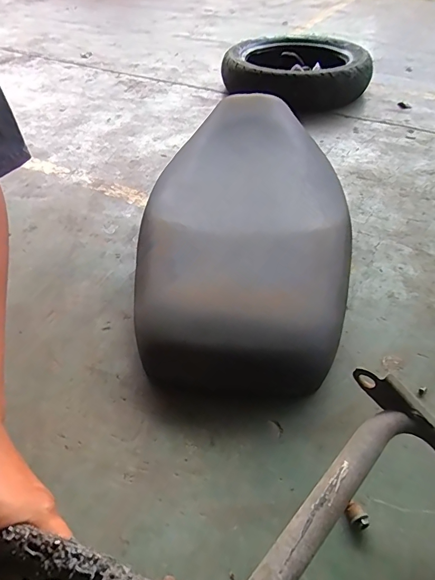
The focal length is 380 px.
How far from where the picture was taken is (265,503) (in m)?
0.39

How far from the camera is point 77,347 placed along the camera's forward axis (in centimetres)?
52.9

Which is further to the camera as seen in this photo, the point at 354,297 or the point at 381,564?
the point at 354,297

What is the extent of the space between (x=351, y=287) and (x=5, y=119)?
19.20 inches

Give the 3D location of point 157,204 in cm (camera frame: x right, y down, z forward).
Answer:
(-10.0, -14.2, 62.8)

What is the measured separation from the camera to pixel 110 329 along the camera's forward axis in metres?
0.55

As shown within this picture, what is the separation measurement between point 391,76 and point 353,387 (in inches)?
49.65

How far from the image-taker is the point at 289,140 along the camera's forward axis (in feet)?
2.29

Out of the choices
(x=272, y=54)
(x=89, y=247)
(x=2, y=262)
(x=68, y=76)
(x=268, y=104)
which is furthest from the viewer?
(x=68, y=76)

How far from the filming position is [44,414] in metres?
0.47

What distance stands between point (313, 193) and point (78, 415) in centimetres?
48.4

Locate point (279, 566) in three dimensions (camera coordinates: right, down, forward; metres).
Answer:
(0.042, 0.186, 0.256)

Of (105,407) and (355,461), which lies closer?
(355,461)

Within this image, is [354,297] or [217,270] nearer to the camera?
[217,270]

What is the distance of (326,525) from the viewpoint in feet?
0.90

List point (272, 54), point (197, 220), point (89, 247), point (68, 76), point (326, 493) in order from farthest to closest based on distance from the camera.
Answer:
point (68, 76), point (272, 54), point (89, 247), point (197, 220), point (326, 493)

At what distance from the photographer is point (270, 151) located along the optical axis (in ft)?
2.24

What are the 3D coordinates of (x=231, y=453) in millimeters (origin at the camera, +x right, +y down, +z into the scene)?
(16, 184, 428)

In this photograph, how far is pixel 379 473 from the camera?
0.41 metres

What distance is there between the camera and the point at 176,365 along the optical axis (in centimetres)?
47.9

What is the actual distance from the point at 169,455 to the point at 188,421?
43 mm

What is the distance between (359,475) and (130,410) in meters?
0.28

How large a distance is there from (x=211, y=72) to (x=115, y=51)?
45.6 cm
